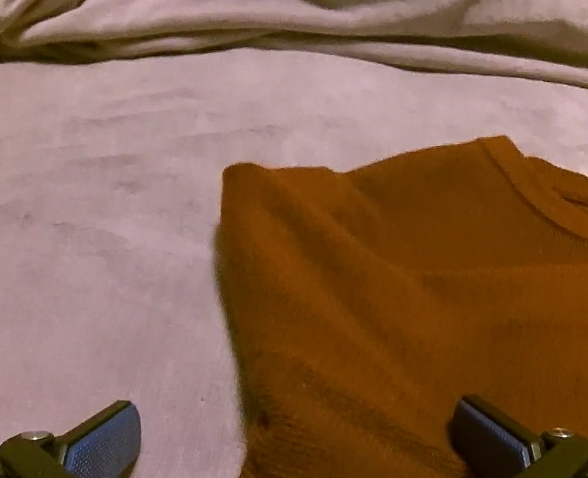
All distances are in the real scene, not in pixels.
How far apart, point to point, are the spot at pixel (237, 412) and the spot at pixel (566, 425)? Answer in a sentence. The 3D distance between the spot at pixel (237, 412) and the spot at pixel (566, 425) comes to 10.8 centimetres.
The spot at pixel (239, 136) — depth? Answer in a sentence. Relative to the camera, the spot at pixel (239, 136) sits at a depth of 30.9 centimetres.
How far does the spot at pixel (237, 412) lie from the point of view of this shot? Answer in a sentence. The z-distance from the camera to the spot at pixel (237, 412) is 15.8 centimetres.
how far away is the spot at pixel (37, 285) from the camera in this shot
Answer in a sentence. The distance between the lens and the spot at pixel (37, 285) is 20.6 centimetres.
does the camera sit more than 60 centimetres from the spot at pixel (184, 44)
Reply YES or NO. NO
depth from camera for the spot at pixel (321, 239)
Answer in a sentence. The z-distance from the camera to the spot at pixel (321, 239) is 19.7 centimetres.
